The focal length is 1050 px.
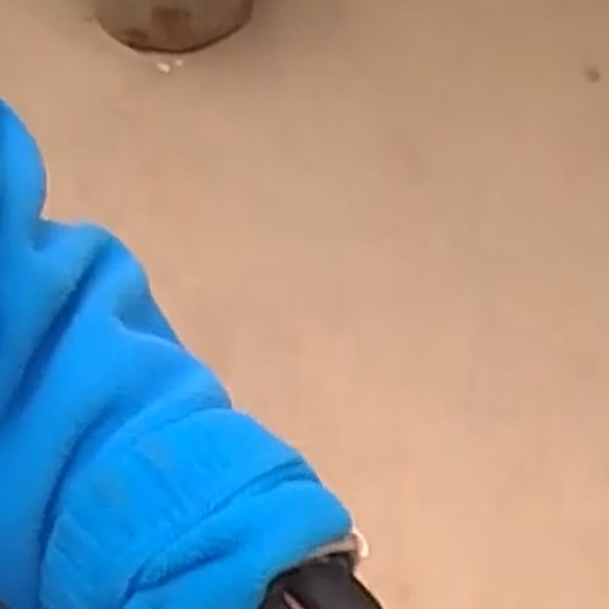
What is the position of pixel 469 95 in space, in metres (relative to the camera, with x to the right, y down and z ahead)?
(0.166, -0.207, 1.095)

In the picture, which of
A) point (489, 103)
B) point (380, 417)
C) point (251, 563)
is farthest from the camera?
point (489, 103)

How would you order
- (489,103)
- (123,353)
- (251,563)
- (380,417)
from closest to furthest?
(251,563) < (123,353) < (380,417) < (489,103)

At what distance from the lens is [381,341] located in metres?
0.977

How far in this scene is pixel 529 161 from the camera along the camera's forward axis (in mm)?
1004

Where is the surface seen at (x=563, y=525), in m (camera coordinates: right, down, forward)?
(0.216, 0.184, 0.862)

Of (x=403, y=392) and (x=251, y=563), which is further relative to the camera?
(x=403, y=392)

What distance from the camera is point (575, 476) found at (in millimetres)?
874

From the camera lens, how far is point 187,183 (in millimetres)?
1080

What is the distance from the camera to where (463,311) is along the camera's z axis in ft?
3.140

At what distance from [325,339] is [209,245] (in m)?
0.155

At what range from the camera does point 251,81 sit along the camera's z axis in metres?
1.127

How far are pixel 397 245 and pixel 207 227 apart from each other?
19.5 centimetres

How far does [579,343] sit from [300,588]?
2.283ft

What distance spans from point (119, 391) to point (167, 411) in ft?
0.046

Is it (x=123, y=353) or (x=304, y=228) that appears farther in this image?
(x=304, y=228)

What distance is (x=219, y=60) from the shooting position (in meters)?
1.142

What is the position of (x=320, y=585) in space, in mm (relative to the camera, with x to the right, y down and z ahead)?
(4, 73, 267)

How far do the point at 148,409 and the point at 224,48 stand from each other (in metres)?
0.912

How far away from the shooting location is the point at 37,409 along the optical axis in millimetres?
276

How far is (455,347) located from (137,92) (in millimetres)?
450

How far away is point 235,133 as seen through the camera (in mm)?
1059

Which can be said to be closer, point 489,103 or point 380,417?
point 380,417
